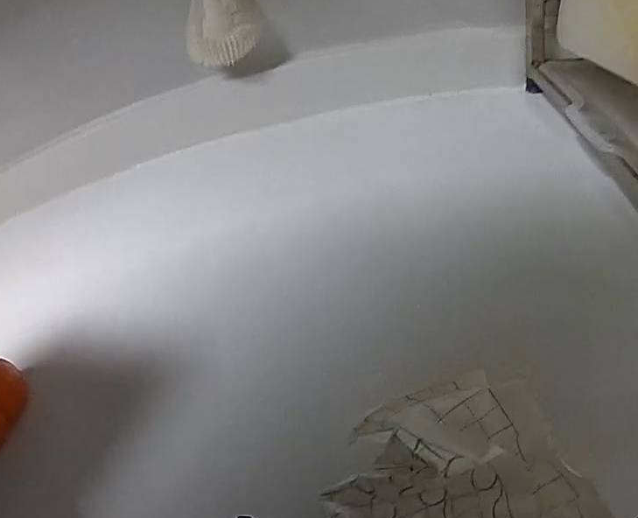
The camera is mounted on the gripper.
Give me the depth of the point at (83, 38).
Around 12.7 in
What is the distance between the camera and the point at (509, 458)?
Around 4.1 in
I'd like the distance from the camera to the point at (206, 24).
Around 12.3 in
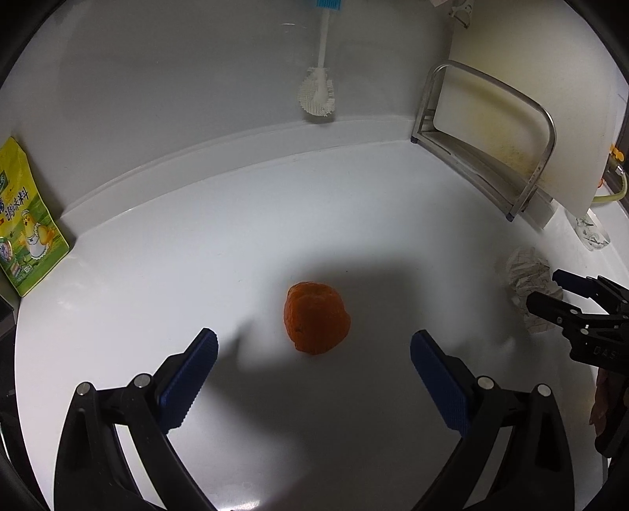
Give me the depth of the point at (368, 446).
Around 4.3 in
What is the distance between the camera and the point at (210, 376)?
Around 5.1 in
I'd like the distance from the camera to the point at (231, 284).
Around 6.7 in
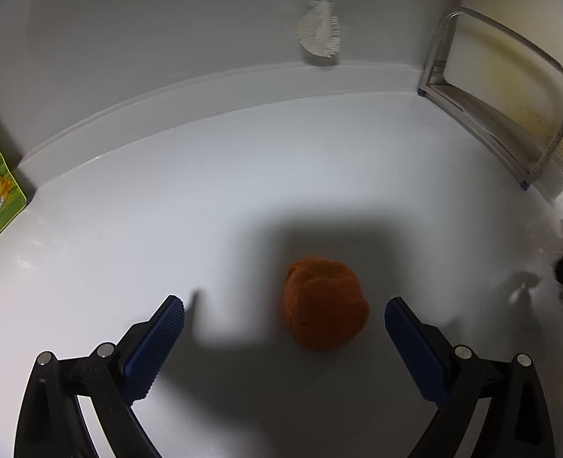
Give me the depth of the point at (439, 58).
Around 9.6 in
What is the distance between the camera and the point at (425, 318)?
Around 4.8 in
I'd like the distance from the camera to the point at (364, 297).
Around 5.1 in
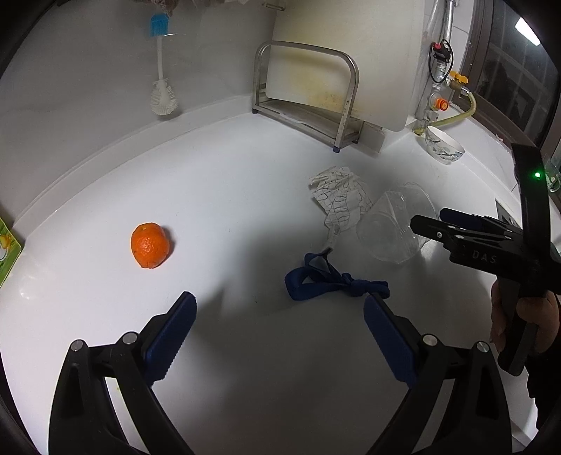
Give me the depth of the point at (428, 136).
Around 15.2 in
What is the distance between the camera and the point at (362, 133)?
Around 13.9 in
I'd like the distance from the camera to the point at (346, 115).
Around 10.9 in
